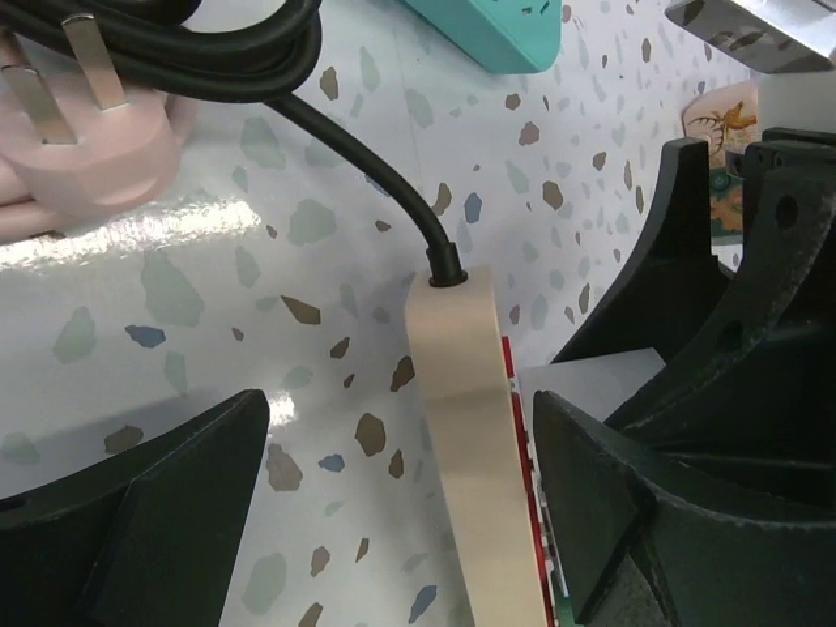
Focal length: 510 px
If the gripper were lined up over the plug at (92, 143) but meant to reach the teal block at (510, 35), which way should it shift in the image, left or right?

right

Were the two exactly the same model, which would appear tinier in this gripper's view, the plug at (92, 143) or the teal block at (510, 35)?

the teal block

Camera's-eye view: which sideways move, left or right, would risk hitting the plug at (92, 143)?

left

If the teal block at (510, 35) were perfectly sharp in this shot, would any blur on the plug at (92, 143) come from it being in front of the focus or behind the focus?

in front of the focus

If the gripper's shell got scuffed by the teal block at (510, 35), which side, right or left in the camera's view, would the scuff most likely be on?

right

